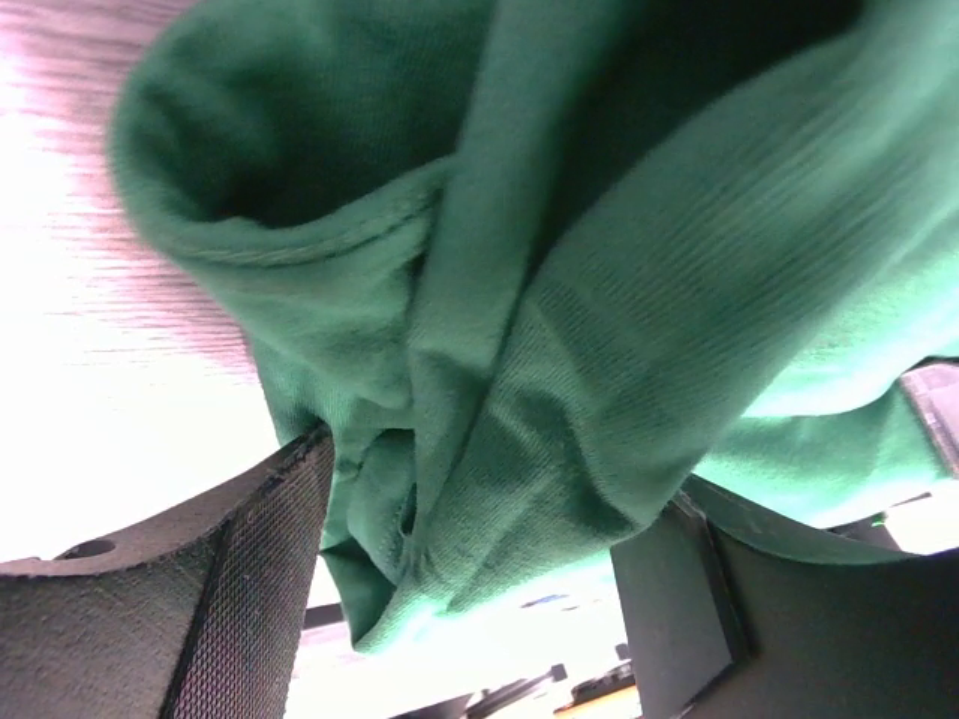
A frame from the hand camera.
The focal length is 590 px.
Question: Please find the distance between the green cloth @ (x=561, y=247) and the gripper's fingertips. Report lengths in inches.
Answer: 3.0

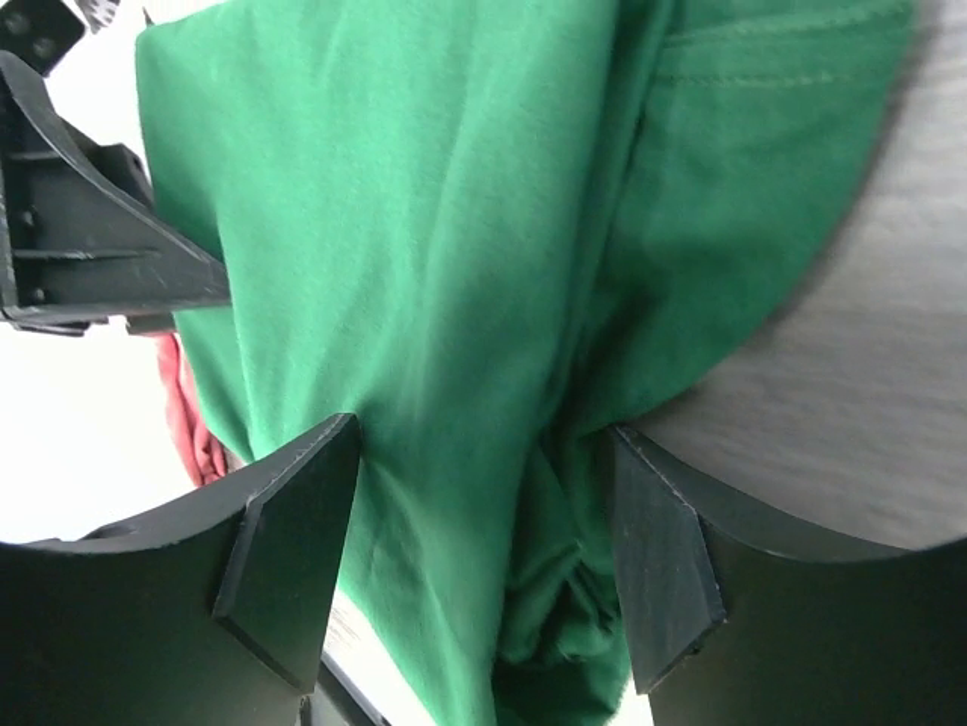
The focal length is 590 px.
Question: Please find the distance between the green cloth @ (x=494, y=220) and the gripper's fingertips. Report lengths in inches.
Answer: 2.2

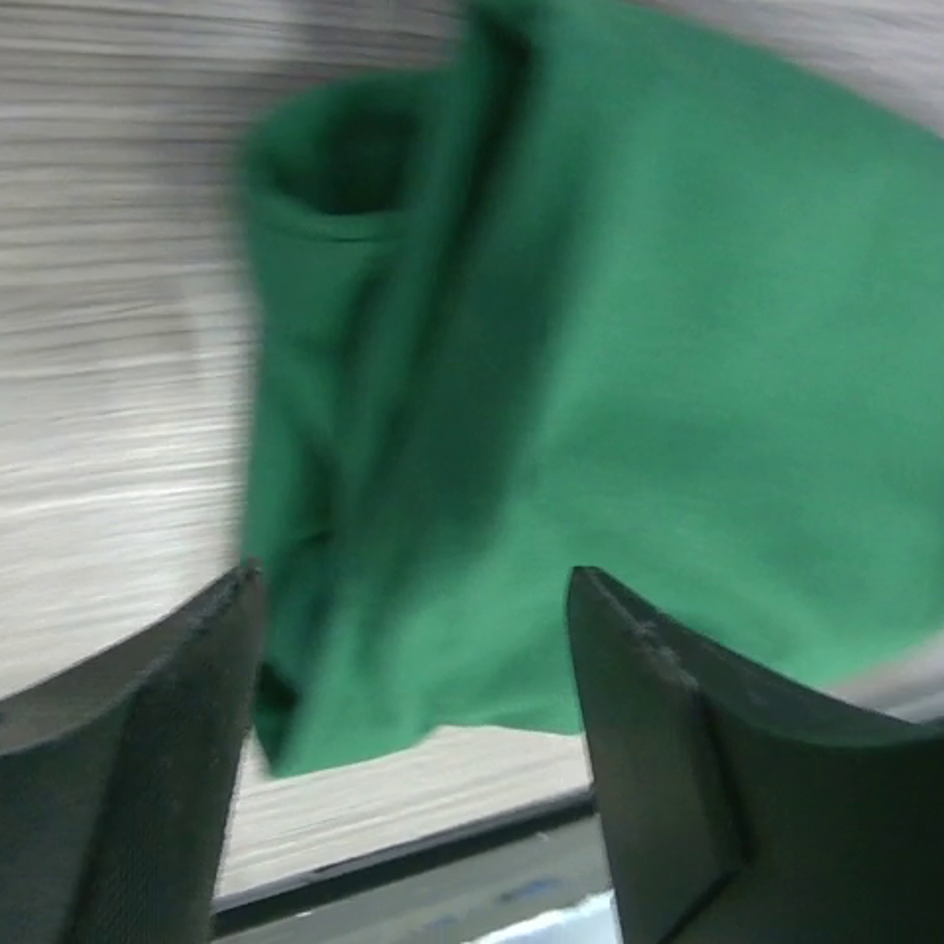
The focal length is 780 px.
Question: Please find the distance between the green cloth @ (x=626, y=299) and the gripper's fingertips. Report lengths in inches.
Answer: 2.7

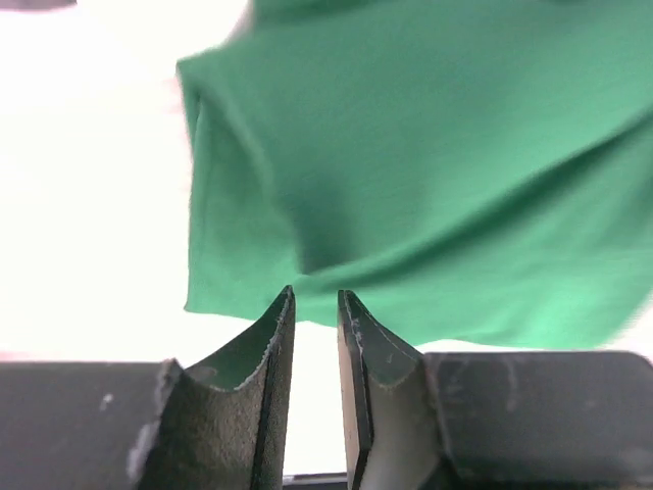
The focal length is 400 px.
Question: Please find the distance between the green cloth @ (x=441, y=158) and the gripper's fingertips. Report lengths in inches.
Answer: 3.7

